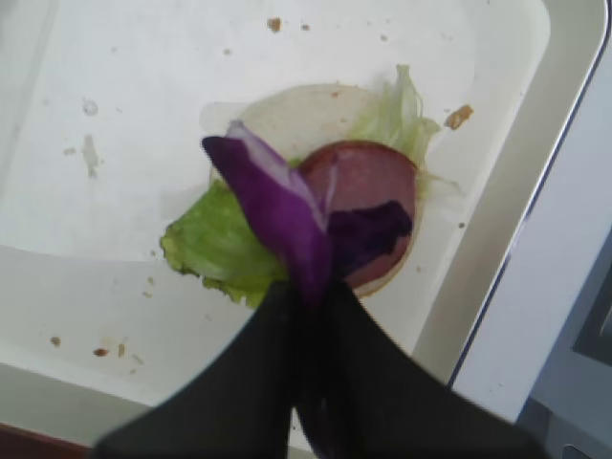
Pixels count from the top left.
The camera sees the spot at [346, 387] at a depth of 74 millimetres.
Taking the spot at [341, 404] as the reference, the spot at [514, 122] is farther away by 127 millimetres.
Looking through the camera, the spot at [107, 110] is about 191 millimetres away.
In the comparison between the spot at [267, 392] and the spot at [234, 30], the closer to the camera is the spot at [267, 392].
